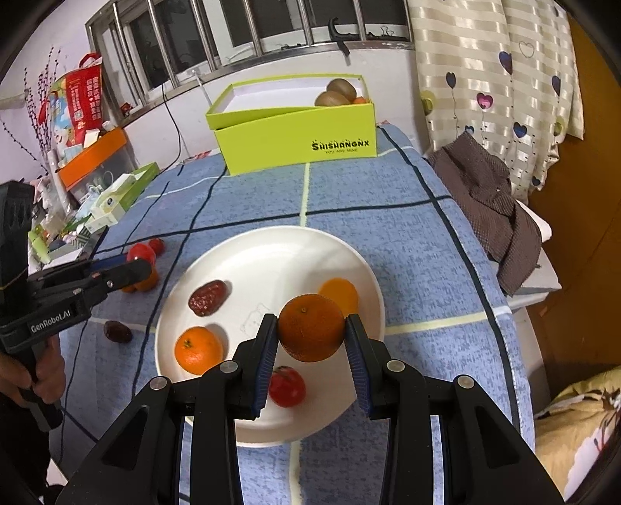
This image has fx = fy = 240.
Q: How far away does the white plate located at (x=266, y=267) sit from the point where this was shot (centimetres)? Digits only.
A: 23.3
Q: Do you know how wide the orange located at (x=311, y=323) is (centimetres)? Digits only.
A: 3.2
